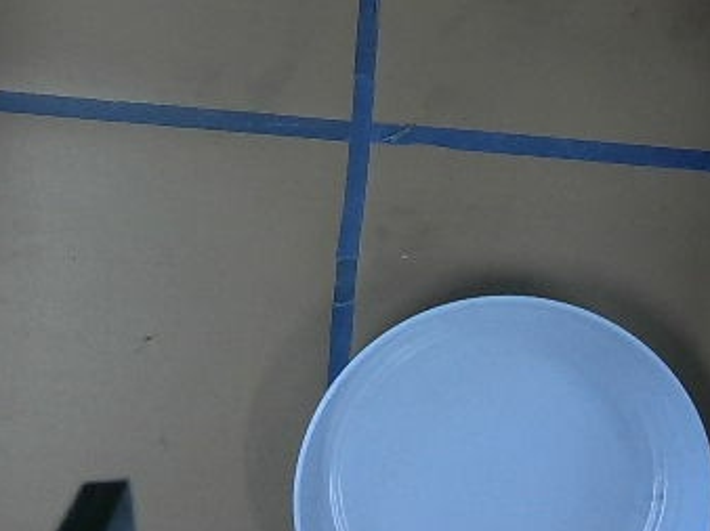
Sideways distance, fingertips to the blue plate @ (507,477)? Right 6.3 centimetres.
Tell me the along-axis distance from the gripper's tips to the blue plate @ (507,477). About 30.9 centimetres.
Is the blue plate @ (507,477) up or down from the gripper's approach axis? Down.
